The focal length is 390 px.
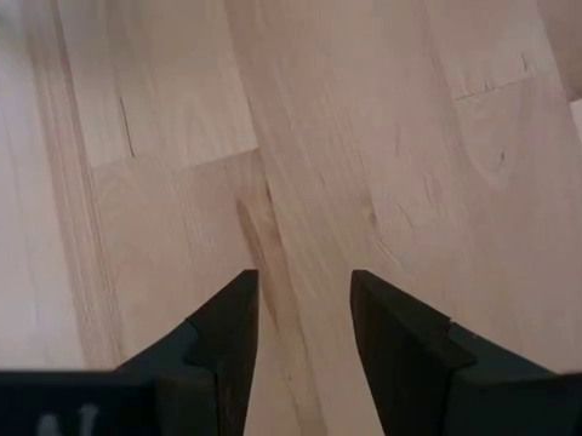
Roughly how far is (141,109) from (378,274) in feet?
0.490

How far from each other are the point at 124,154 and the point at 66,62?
65 millimetres

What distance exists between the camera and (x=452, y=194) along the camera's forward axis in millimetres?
184

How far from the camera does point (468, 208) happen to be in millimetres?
183

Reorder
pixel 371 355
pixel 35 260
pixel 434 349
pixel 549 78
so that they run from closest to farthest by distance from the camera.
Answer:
pixel 434 349
pixel 371 355
pixel 549 78
pixel 35 260

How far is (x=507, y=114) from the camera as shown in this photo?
182 millimetres

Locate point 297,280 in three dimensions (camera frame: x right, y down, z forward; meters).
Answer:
(0.003, 0.031, 0.192)

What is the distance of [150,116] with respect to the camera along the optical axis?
0.674 feet

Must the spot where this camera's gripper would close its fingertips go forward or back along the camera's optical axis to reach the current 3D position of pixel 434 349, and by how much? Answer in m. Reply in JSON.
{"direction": "back", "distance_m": 0.046}

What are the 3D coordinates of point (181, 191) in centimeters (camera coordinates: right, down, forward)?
(-5.7, -1.3, 20.2)

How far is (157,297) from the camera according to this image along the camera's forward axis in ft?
0.663

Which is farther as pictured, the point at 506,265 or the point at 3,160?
the point at 3,160

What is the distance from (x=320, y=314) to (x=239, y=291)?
11.1cm

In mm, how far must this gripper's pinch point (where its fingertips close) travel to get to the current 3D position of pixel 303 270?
83

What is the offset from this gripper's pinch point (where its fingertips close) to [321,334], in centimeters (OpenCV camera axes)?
(0.9, 3.8, 8.1)

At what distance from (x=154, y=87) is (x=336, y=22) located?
0.326 ft

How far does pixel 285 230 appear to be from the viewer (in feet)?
0.636

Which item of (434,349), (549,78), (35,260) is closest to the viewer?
(434,349)

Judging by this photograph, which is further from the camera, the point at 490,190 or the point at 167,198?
the point at 167,198

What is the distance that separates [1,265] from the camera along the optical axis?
0.216 metres

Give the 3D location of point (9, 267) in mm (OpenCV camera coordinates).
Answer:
(-161, 28, 215)

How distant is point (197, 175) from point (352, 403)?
136mm

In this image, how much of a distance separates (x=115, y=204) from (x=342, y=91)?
0.132 m

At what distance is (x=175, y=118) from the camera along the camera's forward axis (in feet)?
0.667

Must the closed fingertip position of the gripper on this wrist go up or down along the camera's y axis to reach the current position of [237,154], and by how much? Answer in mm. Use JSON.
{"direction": "up", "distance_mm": 51}

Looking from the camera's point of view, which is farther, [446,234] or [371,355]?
[446,234]

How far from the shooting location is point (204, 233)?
0.199 metres
